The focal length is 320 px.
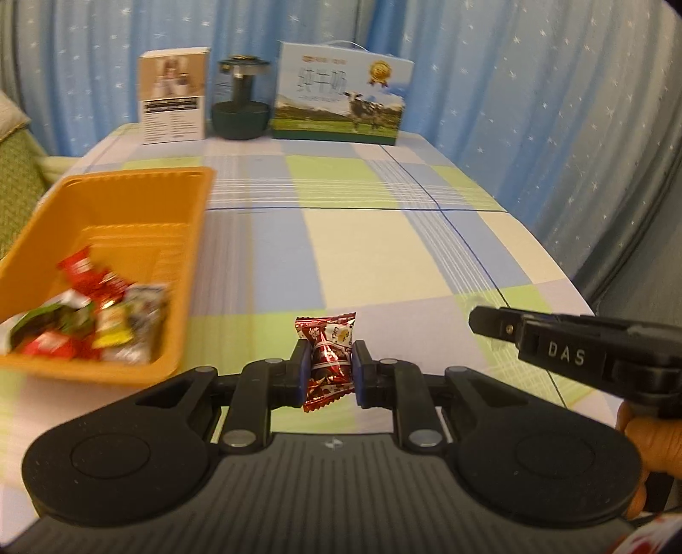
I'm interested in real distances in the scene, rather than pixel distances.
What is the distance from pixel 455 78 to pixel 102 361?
943 mm

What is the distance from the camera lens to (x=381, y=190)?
488 millimetres

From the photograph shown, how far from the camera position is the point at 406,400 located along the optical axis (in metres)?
0.076

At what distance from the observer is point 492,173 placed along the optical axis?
88.3 centimetres

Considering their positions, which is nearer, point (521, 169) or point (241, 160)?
point (241, 160)

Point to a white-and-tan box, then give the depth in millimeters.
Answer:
[173,96], 482 millimeters

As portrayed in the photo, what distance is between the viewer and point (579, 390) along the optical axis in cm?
25.5

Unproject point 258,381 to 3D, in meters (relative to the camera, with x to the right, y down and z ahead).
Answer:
(-0.022, 0.032, 0.086)

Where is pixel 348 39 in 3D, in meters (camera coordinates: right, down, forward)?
(0.037, -0.558, 0.625)

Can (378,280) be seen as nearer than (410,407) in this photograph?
No

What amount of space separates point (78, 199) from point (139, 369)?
291mm

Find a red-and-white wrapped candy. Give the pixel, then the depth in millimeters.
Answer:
[328, 358], 137 millimeters

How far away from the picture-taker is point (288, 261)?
0.341 m

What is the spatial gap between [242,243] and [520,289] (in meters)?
0.355

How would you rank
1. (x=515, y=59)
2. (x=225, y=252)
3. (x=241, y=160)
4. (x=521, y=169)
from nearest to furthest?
(x=225, y=252)
(x=241, y=160)
(x=515, y=59)
(x=521, y=169)

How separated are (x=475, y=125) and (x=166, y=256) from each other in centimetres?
87.8

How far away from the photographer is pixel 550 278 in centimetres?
39.9

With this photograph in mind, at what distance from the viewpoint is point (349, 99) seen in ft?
1.904

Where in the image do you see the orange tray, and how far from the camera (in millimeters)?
[188, 239], 246 millimeters

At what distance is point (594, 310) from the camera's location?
3.360 feet
